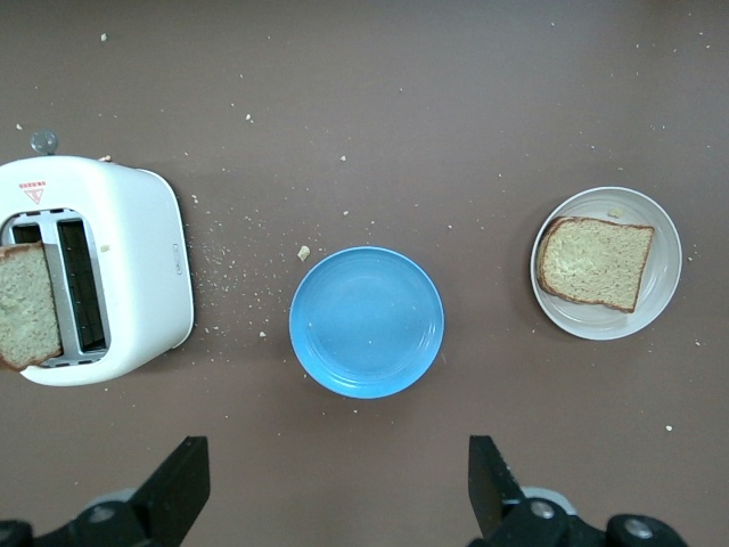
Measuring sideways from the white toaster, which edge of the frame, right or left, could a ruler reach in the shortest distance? left
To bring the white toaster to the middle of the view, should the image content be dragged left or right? right
